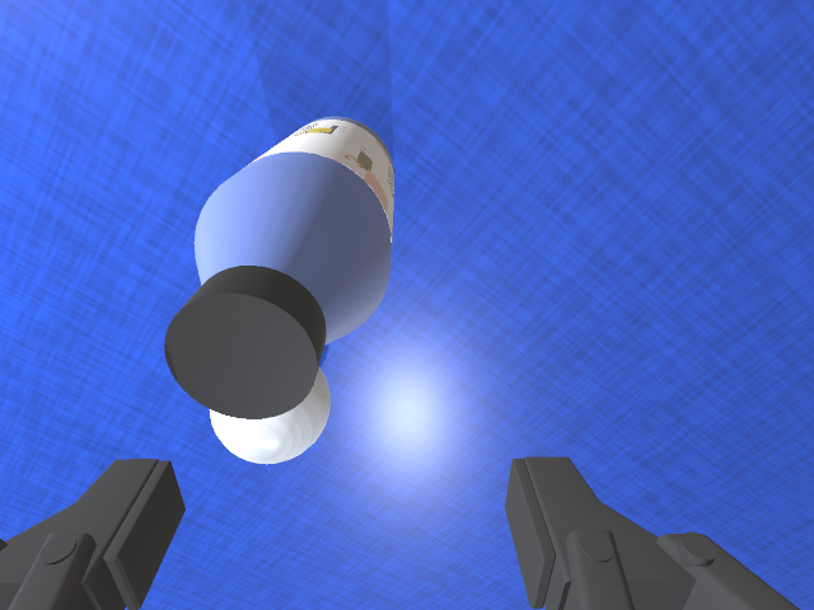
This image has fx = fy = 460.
| the bottle offset from fingertips | left 1cm, up 4cm, forward 4cm |
| side shift to align with the ball | left 5cm |
| pixel [571, 233] approach depth from the jaw tips | 18cm |
| tool tip to the ball along axis | 11cm |
